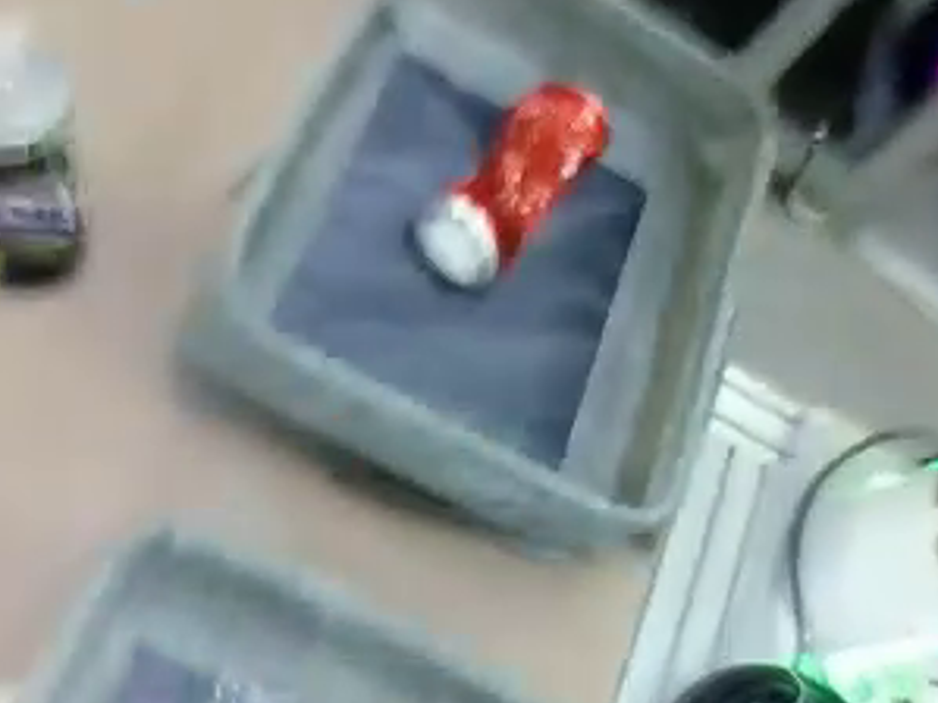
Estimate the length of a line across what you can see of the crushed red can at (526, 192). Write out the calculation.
Real span ~ 4.1 cm
Edge pixels: (486, 159), (549, 211)
Span in pixels = sqrt((549 - 486)**2 + (211 - 159)**2) = 82 px
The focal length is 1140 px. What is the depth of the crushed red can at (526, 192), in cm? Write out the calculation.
Distance from the camera = focal length * real span / span in pixels = 1140 * 4.1 / 82 = 57.0 cm
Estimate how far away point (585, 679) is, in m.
0.539
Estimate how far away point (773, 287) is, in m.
1.815
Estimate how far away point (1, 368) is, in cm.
47.3
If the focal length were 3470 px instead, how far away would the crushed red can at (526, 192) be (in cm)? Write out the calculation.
Distance from the camera = focal length * real span / span in pixels = 3470 * 4.1 / 82 = 173.5 cm
